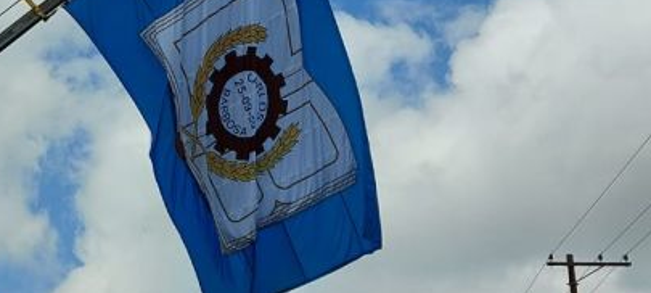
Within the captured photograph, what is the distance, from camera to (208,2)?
18356 millimetres

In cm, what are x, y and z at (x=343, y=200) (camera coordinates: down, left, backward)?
(75, -23, -1749)

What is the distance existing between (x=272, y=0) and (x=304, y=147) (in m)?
2.28

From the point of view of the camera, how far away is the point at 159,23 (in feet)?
59.8

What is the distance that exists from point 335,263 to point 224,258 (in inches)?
62.4

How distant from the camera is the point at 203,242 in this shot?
17.5 meters

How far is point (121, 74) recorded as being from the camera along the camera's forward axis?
1794 centimetres

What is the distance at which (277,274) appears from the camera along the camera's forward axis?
17242 mm

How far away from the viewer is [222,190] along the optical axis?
17.7 meters

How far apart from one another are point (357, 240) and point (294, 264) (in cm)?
92

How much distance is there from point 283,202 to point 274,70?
77.1 inches

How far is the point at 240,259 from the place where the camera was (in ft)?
57.2

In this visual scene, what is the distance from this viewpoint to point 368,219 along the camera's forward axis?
17.4 metres

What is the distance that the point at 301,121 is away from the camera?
17826 mm

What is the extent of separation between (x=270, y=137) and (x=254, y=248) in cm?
162

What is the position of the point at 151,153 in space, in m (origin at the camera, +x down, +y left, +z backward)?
(0.11, 2.50, -17.76)

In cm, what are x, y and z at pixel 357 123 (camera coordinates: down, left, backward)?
(-33, -44, -1775)
